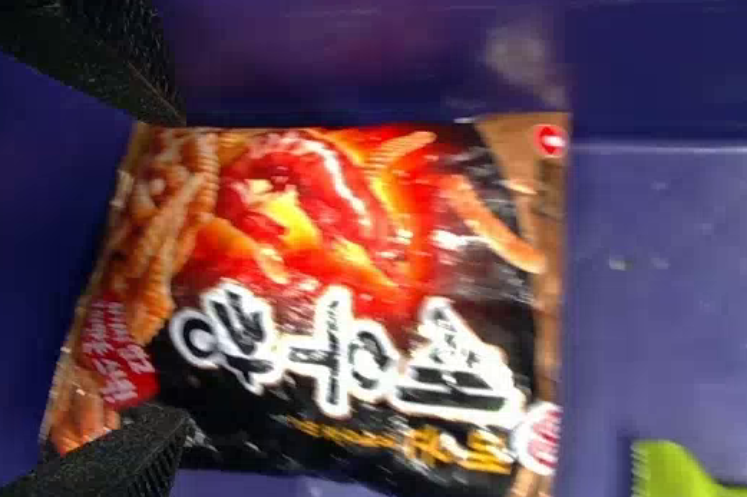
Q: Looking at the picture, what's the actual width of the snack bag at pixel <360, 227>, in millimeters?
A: 139
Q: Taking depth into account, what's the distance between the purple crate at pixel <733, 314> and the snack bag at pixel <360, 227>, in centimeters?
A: 15.4
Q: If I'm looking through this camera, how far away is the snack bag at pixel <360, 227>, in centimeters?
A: 21.7
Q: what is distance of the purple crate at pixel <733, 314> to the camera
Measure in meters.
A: 0.227
